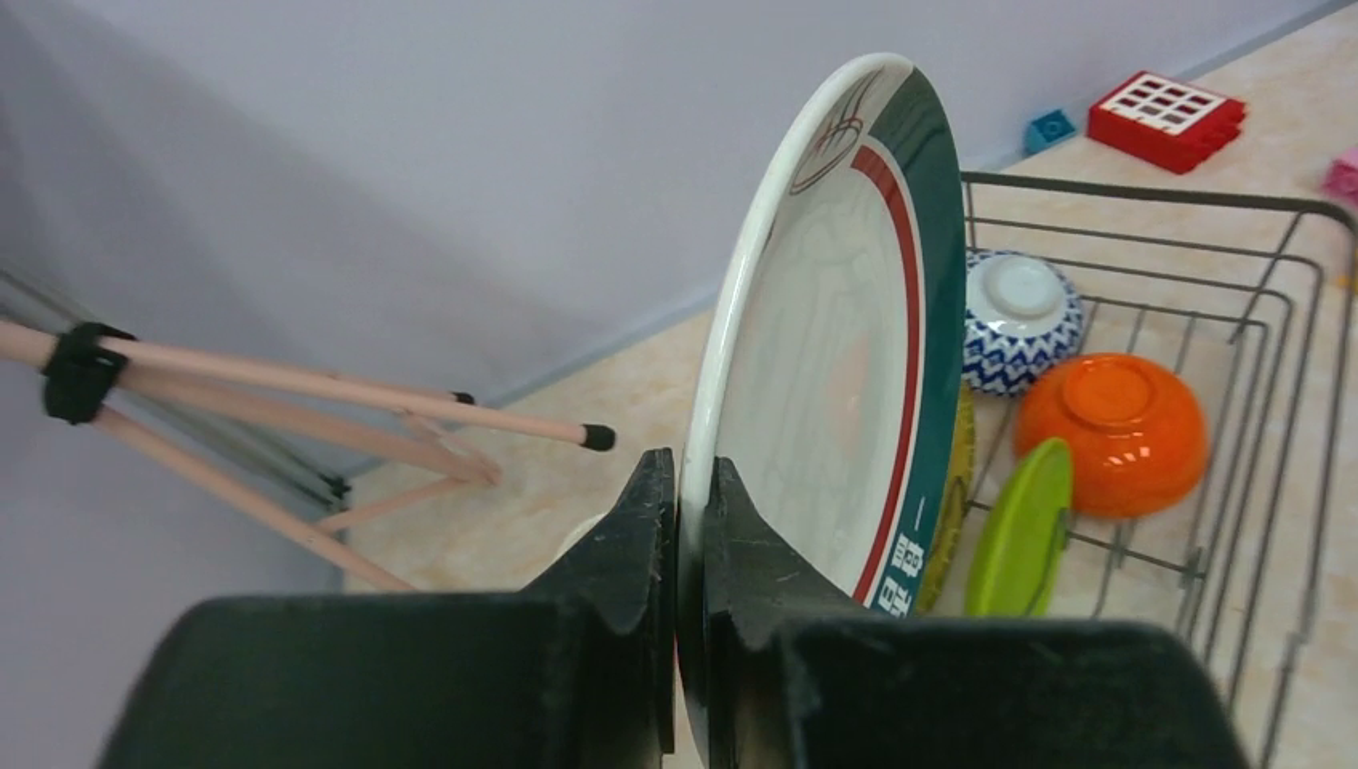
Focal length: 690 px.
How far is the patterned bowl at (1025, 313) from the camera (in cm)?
48.4
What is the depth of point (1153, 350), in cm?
50.0
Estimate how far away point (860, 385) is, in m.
0.222
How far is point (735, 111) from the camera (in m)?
0.575
